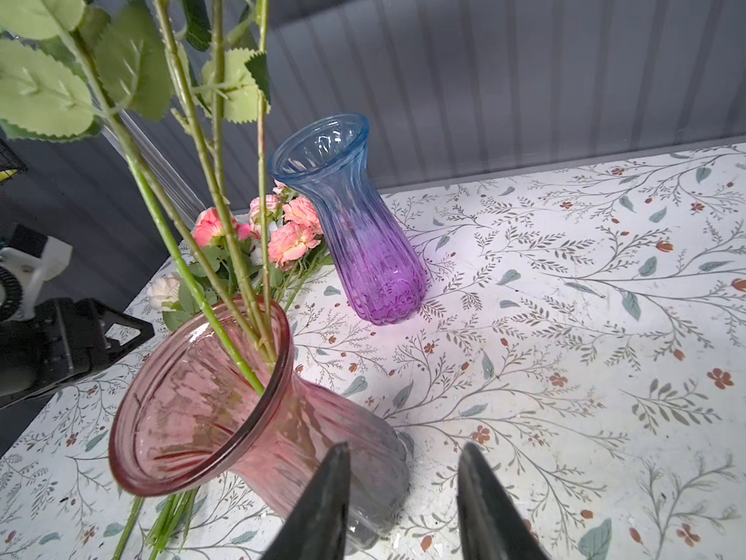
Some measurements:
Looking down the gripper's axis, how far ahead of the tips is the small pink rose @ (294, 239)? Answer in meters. It's 0.397 meters.
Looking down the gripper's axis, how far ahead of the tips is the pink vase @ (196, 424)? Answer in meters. It's 0.075 meters.
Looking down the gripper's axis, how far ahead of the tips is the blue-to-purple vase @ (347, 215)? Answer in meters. It's 0.252 meters.
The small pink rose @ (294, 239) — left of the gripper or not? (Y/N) Y.
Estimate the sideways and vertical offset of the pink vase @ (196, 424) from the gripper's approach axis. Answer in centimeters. Move 11.9 centimeters to the left and 7.4 centimeters down.
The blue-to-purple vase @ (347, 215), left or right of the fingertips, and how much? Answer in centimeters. Best guess: 5.1 centimeters to the left.
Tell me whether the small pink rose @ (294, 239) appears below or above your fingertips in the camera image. The small pink rose @ (294, 239) appears above the fingertips in the camera image.
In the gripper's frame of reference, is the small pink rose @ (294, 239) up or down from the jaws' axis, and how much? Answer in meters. It's 0.092 meters down.
